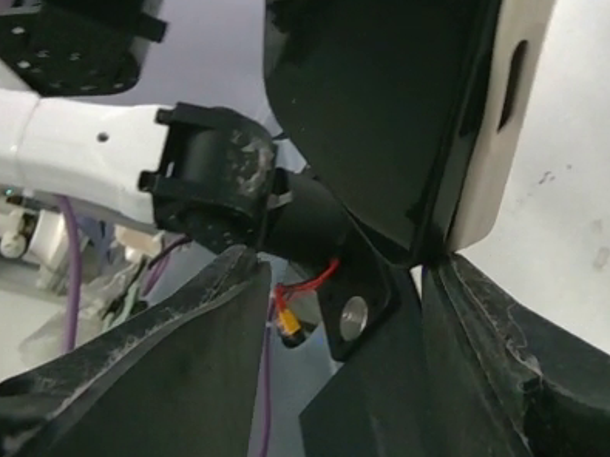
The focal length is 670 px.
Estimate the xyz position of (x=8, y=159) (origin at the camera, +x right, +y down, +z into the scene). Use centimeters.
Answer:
(-17.9, -4.2, 41.8)

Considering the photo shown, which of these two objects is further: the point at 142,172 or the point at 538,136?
the point at 142,172

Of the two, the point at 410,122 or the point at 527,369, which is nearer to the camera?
the point at 527,369

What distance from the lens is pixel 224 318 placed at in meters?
0.11

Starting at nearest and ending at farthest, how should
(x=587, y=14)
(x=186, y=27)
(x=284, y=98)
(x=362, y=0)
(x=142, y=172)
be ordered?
(x=362, y=0)
(x=284, y=98)
(x=587, y=14)
(x=142, y=172)
(x=186, y=27)

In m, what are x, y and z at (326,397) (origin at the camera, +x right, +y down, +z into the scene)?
(0.016, 0.113, 0.463)

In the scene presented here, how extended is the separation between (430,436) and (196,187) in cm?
19.7

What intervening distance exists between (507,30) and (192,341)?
6.4 cm

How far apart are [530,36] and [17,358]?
3033mm

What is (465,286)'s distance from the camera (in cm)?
11.3

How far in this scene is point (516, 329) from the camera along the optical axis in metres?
0.09

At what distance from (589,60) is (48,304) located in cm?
293.1

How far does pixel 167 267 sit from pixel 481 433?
805 millimetres

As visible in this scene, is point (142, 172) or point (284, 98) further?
point (142, 172)

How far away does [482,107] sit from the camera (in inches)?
4.35

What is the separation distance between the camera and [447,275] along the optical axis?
12.4 cm

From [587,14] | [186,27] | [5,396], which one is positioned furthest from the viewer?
[186,27]

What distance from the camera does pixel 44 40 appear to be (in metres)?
0.27

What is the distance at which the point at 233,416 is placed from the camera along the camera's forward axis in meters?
0.12

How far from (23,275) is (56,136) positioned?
280.4cm

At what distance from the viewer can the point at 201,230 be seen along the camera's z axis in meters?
0.43

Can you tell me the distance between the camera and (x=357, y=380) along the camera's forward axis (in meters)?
0.44

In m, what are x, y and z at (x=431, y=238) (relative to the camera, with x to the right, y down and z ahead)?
(0.026, 0.002, 0.135)
